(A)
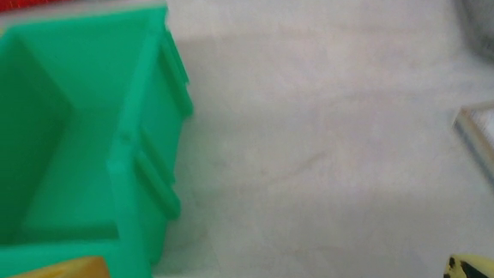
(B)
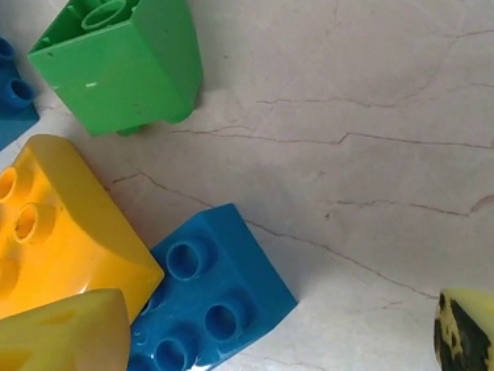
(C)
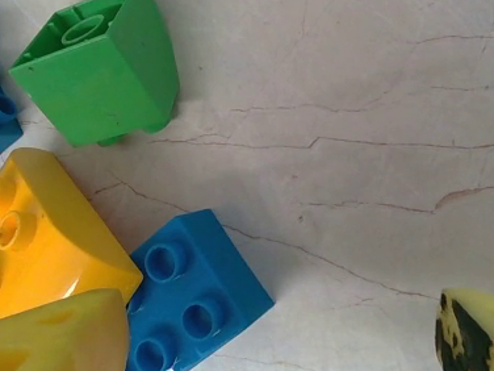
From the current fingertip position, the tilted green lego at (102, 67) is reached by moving 0.044 m left, 0.028 m up and 0.052 m forward.
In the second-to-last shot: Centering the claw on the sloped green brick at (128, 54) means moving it 0.036 m left and 0.033 m up.
